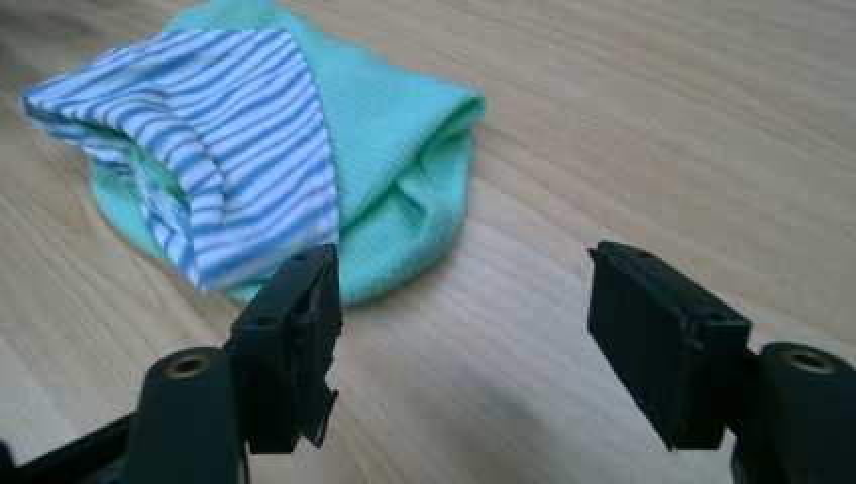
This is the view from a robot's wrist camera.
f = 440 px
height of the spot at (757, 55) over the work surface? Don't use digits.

Zero millimetres.

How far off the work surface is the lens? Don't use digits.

One hundred thirty-eight millimetres.

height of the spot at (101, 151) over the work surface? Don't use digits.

Twenty millimetres.

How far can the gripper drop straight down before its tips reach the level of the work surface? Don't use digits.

Thirty-nine millimetres.

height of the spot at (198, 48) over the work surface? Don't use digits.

Twenty-four millimetres.

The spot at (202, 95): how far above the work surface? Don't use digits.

Eighteen millimetres.

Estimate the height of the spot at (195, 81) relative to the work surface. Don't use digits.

Nineteen millimetres.

